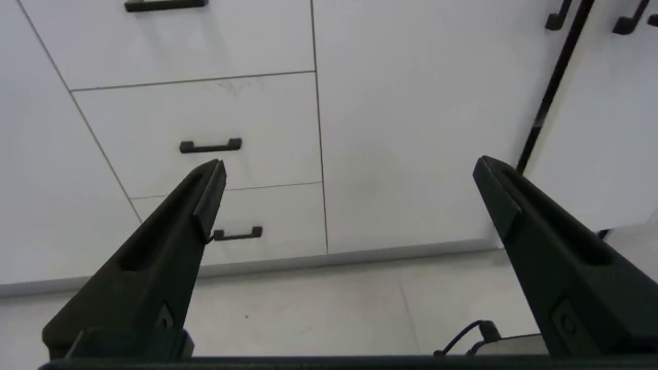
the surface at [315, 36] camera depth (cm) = 48
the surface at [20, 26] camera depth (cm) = 44
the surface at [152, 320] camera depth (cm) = 8
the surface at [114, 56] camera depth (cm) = 47
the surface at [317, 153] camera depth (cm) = 60
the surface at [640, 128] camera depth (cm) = 64
